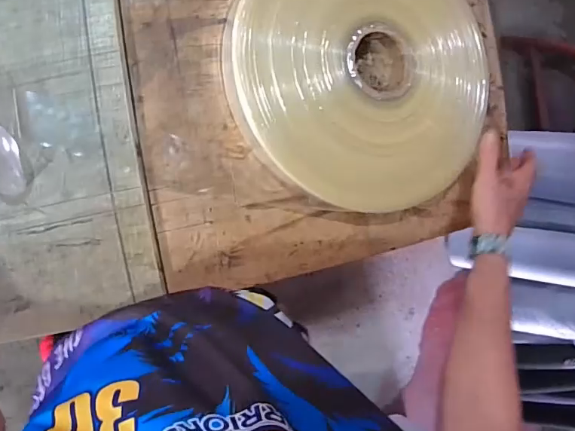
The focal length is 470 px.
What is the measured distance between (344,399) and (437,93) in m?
0.41

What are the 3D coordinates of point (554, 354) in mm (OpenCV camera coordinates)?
(1010, 511, 1474)

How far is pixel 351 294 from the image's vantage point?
5.175 ft

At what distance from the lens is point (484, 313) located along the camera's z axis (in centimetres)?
45.3

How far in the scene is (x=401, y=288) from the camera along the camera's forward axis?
1673mm

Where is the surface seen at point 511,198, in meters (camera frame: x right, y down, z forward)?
(0.261, -0.020, 0.494)

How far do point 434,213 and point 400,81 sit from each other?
0.685 ft

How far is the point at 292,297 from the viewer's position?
4.826 feet

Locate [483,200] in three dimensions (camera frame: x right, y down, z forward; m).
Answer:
(0.222, -0.017, 0.491)

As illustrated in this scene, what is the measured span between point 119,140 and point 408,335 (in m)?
1.48

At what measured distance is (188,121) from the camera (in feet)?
1.70

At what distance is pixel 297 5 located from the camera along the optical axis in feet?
1.59

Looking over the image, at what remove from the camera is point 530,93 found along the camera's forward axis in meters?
1.62

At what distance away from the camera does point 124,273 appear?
0.49 m

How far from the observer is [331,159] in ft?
1.73
